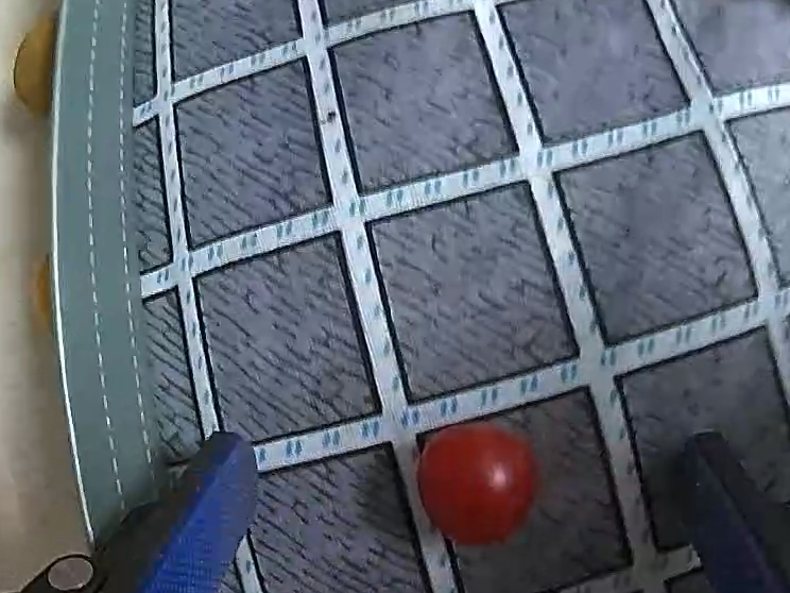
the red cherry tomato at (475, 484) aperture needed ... 2.1 centimetres
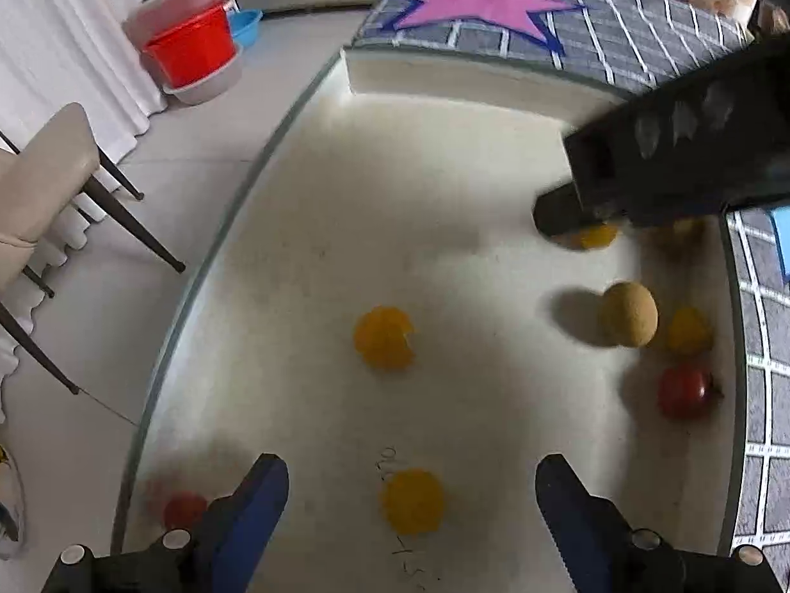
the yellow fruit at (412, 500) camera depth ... 11.9 centimetres
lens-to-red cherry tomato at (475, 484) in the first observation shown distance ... 10.5 centimetres
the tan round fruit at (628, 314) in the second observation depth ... 12.9 centimetres
